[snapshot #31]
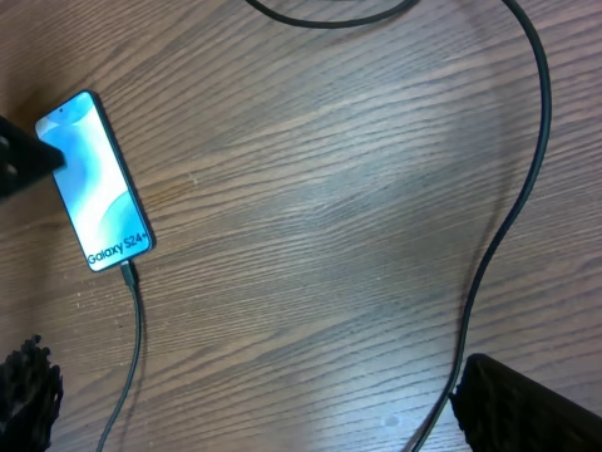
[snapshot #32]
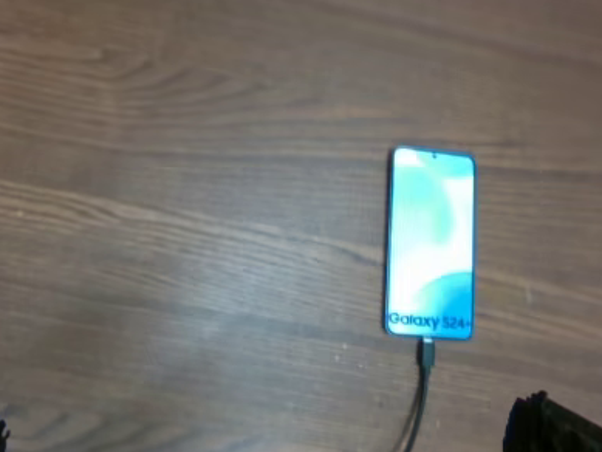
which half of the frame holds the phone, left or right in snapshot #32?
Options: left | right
right

